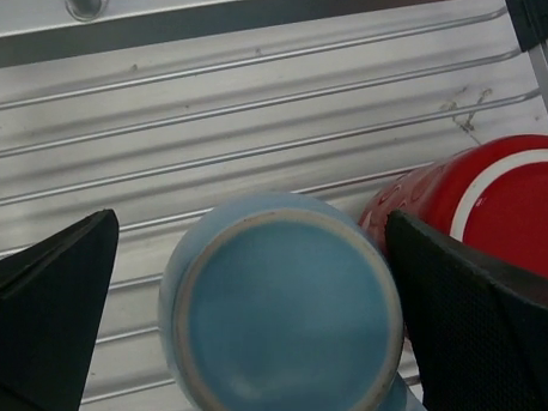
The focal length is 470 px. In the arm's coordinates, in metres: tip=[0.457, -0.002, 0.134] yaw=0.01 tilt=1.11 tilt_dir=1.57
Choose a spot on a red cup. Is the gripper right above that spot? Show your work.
Red cup: at (536, 203)
Where the gripper would land: (247, 213)
Gap right in the picture ≈ 0.089 m
Gap up in the picture ≈ 0.002 m
Picture right, in the arm's axes = (cos(yaw), sin(yaw)) = (cos(0.01), sin(0.01)) = (1.000, 0.010)
Picture up, in the arm's axes = (-sin(yaw), cos(yaw)) = (-0.010, 1.000)
Move = gap right * picture right + gap up * picture up = 0.089 * (1.000, 0.010) + 0.002 * (-0.010, 1.000) = (0.089, 0.003) m
Goal = tip + move = (0.457, -0.002) + (0.089, 0.003) = (0.546, 0.001) m
Length of the move = sqrt(0.089^2 + 0.003^2) = 0.089 m
Lined up (within 0.02 m)? 0.089 >= 0.02, so no
